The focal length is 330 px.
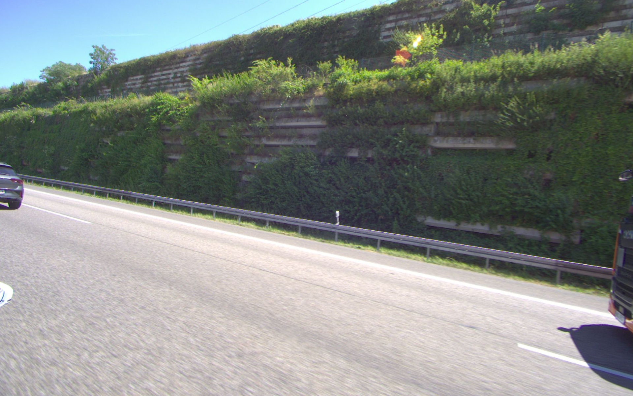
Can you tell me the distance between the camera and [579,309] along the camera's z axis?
7326mm

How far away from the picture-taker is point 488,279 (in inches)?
371

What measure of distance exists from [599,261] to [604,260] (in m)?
0.68

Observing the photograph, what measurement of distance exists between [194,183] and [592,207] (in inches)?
873

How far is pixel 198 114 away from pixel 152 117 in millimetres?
5026

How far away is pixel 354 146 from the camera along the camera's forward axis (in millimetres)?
17876

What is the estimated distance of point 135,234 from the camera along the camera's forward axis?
31.6ft

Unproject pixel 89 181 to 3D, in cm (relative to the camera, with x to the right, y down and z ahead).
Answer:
(-2245, -245, 3199)

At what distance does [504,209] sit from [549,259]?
7.89 feet

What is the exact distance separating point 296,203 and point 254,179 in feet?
11.7

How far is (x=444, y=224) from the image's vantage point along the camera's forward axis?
48.8 feet

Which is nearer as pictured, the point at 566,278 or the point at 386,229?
the point at 566,278

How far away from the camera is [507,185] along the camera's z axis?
45.0 ft

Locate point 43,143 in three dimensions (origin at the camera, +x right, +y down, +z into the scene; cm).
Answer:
(-3403, -756, 4033)

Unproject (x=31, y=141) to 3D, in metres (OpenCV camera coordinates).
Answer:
(-36.74, -8.04, 41.77)

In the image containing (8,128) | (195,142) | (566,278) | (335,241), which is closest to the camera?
(566,278)

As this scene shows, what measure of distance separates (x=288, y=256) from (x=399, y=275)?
3025 mm

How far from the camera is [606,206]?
39.7ft

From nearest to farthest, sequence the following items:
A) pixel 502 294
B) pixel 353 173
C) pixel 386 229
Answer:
pixel 502 294 < pixel 386 229 < pixel 353 173

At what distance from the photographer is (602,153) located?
12.4 m

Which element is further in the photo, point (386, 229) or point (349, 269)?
point (386, 229)

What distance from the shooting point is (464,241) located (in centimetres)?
1397

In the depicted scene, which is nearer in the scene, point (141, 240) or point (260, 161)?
point (141, 240)
